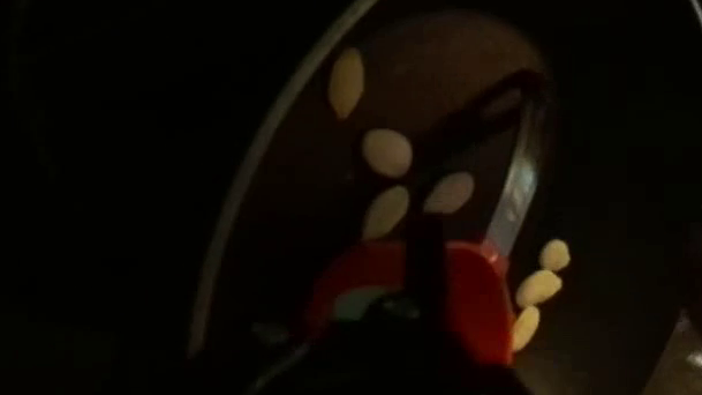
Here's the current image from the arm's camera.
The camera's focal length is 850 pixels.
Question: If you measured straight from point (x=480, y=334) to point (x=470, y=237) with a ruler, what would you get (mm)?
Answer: ~76 millimetres

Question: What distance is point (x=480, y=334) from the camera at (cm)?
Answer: ~19.4 centimetres

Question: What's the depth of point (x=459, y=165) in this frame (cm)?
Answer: ~25.9 centimetres

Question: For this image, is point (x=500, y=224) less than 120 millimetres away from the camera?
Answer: no

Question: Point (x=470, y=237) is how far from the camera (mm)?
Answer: ~267 millimetres

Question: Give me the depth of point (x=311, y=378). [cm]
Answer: ~11.6 centimetres

